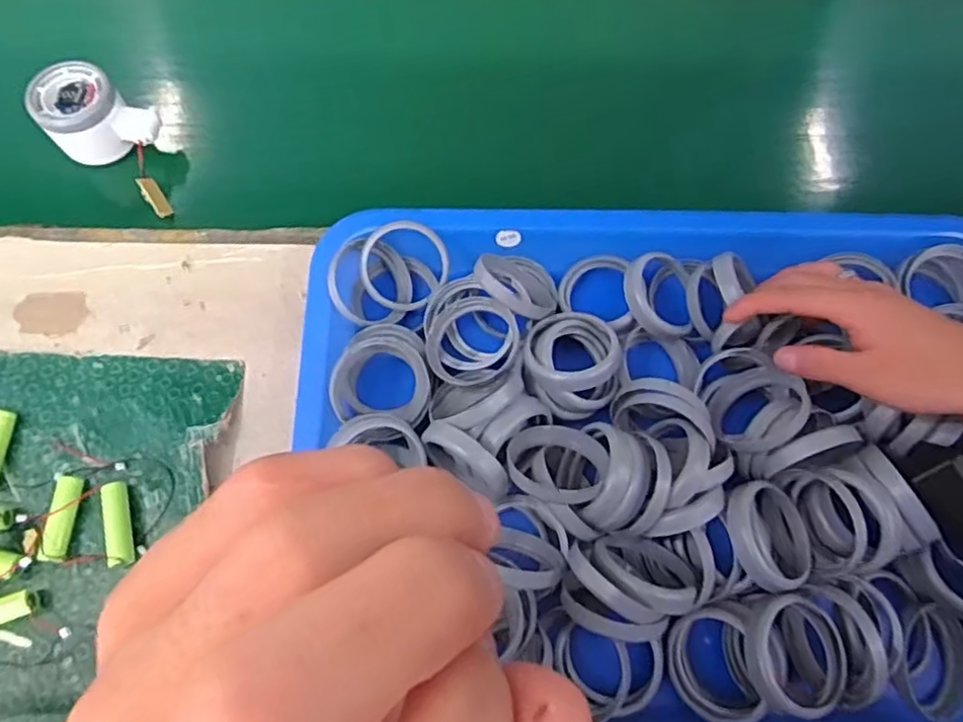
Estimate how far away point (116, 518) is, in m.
0.40
